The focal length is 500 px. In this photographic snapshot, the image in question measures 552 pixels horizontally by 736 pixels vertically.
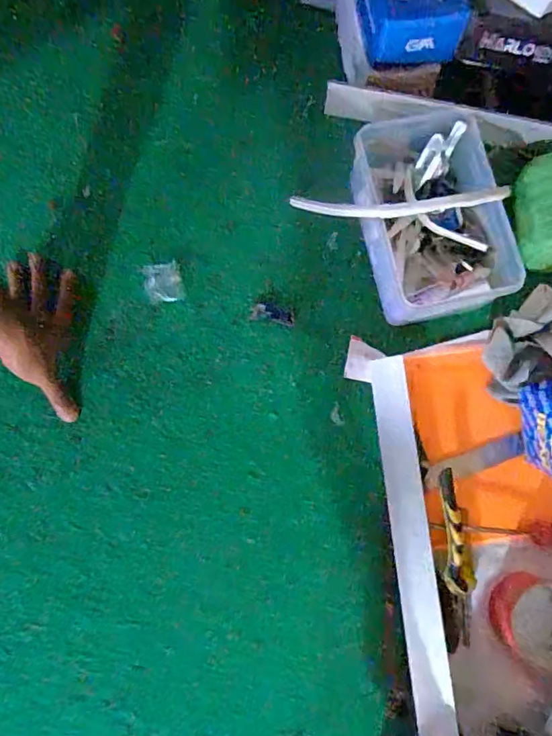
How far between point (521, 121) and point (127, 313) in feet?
1.739

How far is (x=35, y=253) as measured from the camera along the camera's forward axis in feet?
2.087

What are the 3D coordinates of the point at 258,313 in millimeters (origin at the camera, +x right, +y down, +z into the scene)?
(-22, -68, 636)

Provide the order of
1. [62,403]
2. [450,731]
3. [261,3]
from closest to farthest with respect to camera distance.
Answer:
[450,731]
[62,403]
[261,3]

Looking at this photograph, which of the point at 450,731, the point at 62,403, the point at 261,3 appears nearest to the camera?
the point at 450,731

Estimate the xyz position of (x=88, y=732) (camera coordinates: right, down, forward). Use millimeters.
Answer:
(-201, 392, 540)

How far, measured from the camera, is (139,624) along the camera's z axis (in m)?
0.565

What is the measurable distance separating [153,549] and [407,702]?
1.055ft

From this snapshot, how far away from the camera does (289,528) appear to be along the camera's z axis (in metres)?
0.588

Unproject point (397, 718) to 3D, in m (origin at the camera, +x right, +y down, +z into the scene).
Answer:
(0.130, 0.374, 0.535)

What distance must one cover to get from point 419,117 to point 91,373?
50.4 cm

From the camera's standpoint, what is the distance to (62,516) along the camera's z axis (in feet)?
1.918

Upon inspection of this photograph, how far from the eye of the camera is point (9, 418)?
598mm

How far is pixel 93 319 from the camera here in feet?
2.071

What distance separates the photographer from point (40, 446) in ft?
1.964

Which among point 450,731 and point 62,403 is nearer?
point 450,731

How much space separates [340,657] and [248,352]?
0.367 meters

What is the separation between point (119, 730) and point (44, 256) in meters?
0.557

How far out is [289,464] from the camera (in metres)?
0.604

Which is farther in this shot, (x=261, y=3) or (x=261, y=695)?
(x=261, y=3)

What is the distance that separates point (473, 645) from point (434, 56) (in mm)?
700

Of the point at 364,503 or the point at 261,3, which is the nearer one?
the point at 364,503

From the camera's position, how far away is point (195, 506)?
0.590 m
